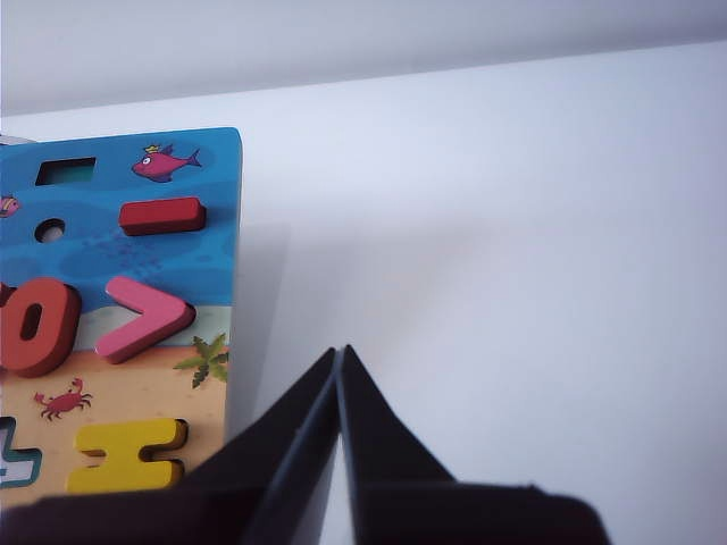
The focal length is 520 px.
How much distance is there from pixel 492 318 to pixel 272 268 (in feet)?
0.392

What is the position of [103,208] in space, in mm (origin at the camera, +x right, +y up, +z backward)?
(-119, 28, -231)

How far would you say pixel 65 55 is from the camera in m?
0.467

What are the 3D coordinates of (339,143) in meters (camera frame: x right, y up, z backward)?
(-0.022, 0.091, -0.371)

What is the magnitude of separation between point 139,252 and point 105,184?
46mm

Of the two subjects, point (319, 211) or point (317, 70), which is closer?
point (319, 211)

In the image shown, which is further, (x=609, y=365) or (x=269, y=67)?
(x=269, y=67)

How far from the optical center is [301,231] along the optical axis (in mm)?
302

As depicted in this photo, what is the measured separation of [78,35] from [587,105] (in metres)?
0.431

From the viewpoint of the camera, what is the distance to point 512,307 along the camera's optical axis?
246mm

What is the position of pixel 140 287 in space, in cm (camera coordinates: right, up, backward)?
(-9.1, -0.7, -20.6)

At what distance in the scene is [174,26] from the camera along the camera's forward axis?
0.452 metres

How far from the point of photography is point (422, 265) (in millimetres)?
273

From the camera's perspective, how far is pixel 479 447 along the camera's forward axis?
20.4 cm

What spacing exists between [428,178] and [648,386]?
172 millimetres

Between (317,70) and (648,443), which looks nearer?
(648,443)

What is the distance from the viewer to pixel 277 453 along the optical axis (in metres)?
0.075

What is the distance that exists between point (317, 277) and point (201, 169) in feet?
0.257

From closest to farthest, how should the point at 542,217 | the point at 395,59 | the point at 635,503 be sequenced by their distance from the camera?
the point at 635,503
the point at 542,217
the point at 395,59

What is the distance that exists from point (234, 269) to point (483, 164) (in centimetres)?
19.0

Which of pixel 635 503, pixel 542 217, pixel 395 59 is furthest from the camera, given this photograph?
pixel 395 59

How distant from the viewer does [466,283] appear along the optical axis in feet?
0.853

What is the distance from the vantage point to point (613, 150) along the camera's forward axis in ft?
1.079
